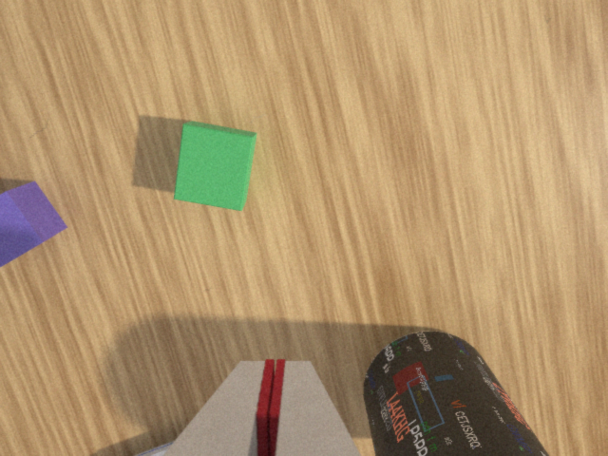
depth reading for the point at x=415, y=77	24.6 cm
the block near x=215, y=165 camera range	23.3 cm
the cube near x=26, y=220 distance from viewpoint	23.4 cm
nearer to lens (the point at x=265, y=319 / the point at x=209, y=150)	the point at x=209, y=150
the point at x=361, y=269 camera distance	26.8 cm
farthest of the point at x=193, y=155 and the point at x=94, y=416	the point at x=94, y=416
